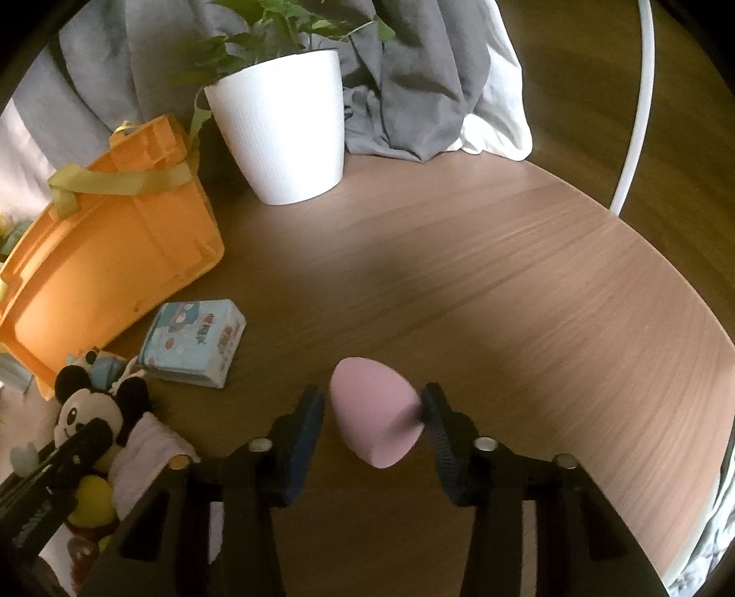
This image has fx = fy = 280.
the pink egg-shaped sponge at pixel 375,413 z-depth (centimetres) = 10
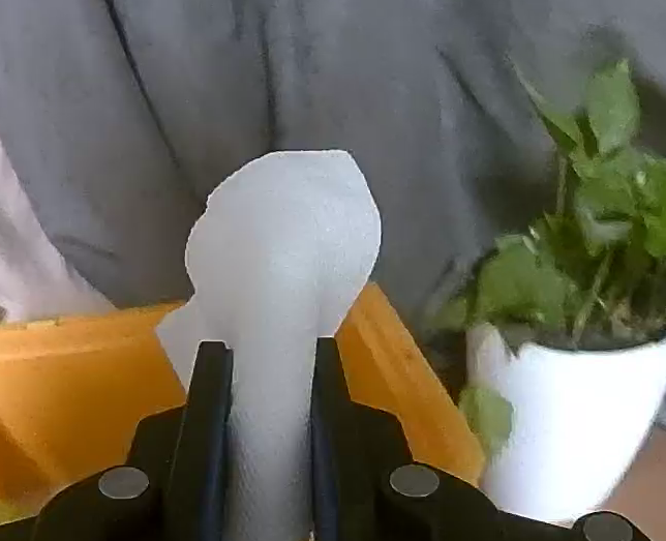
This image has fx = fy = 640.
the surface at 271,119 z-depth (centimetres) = 42
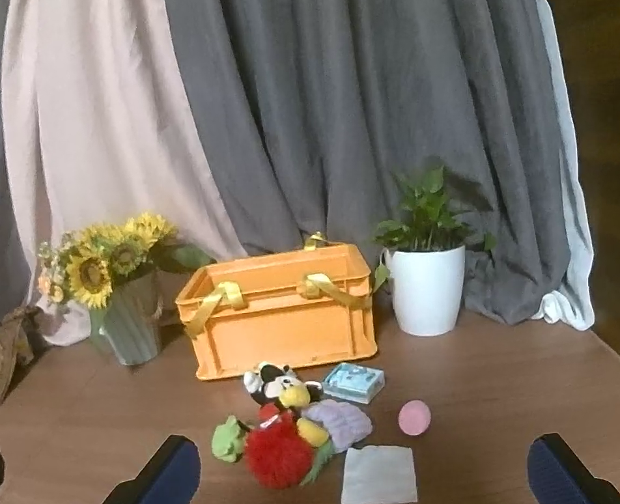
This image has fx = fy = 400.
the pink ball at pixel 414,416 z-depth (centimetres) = 41
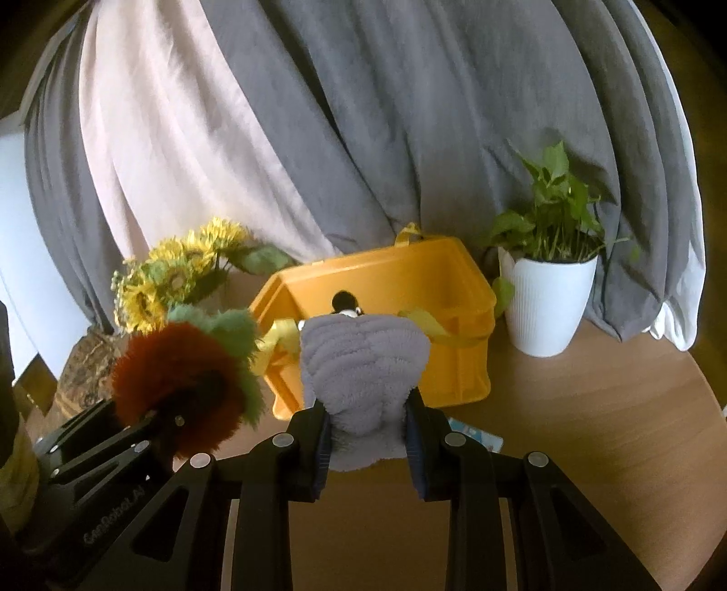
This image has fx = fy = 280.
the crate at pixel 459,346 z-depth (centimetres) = 25
